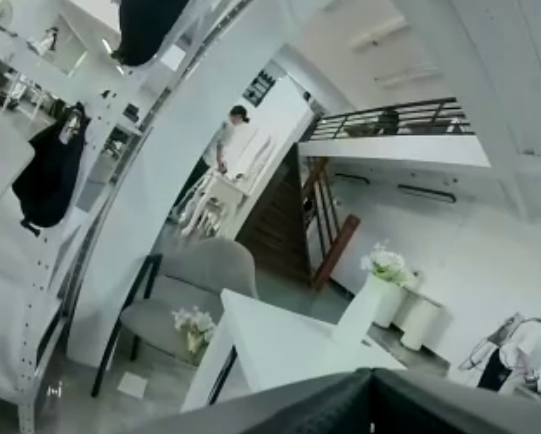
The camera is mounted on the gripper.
In the comparison between the point at (519, 101) and the point at (356, 2), the closer to the camera is the point at (519, 101).
The point at (321, 91) sits 20.8 feet from the camera.
Of the point at (271, 382) and the point at (451, 89), the more distant from the viewpoint is the point at (451, 89).
Of the point at (510, 138) and the point at (226, 181), the one with the larger depth is the point at (226, 181).
The distance of the point at (510, 138) from the point at (321, 91) is about 17.2 feet.
As the crow flies, the point at (226, 181) to the point at (271, 382) is 9.5 feet.
